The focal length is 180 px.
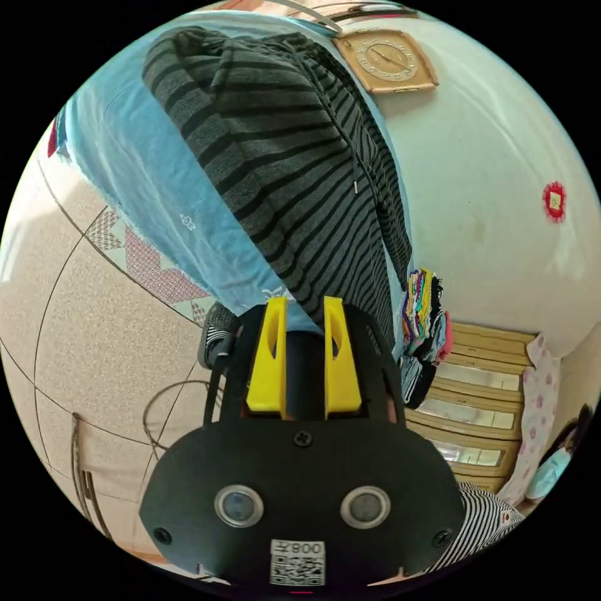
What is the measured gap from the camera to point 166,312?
0.933m

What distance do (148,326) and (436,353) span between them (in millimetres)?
2981

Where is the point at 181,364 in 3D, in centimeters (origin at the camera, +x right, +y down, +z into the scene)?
(-88.3, 42.2, 104.7)

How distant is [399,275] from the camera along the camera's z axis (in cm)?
113.0

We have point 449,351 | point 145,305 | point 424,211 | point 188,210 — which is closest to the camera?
point 188,210

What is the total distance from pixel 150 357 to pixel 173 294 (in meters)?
0.464

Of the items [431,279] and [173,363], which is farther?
[431,279]

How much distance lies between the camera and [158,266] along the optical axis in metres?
0.844

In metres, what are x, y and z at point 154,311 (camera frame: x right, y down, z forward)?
(-0.940, 0.034, 0.870)

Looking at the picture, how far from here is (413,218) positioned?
1439mm

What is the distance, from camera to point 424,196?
1.194 m

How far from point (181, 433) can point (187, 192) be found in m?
1.692

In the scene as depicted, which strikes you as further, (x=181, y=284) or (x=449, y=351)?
(x=449, y=351)

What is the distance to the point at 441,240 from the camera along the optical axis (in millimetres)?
1461

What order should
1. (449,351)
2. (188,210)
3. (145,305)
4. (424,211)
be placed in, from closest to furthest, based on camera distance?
1. (188,210)
2. (145,305)
3. (424,211)
4. (449,351)

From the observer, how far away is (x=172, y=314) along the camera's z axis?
0.963 meters

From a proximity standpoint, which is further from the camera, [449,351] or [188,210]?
[449,351]

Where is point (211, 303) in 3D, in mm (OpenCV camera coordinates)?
(-656, -15, 1149)

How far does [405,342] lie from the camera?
6.619ft

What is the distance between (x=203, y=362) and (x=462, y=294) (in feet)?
9.830

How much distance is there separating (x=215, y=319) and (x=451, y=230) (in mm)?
2243

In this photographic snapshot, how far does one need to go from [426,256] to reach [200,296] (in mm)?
2307

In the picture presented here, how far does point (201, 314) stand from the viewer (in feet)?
3.624
